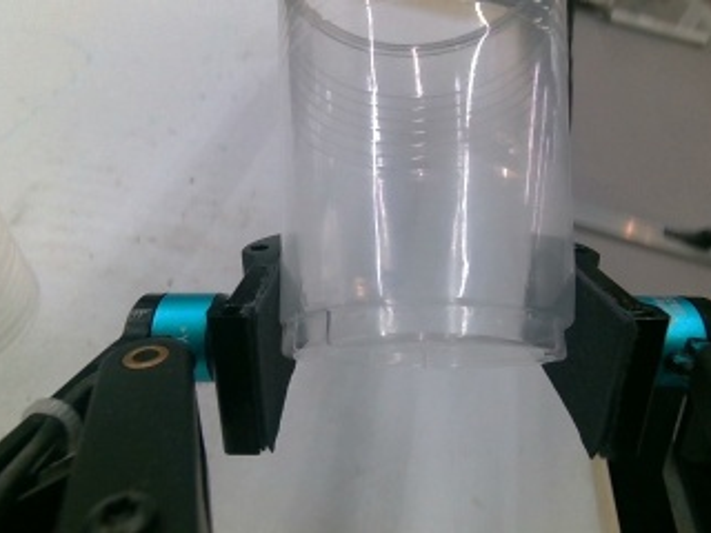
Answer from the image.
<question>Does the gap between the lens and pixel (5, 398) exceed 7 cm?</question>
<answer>Yes.</answer>
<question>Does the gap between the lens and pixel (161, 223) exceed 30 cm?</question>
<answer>No.</answer>
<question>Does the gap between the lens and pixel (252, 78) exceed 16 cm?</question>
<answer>Yes.</answer>
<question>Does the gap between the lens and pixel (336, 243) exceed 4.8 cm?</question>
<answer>Yes.</answer>
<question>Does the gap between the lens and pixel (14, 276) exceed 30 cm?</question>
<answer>No.</answer>
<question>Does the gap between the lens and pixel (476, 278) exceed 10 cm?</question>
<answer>No.</answer>
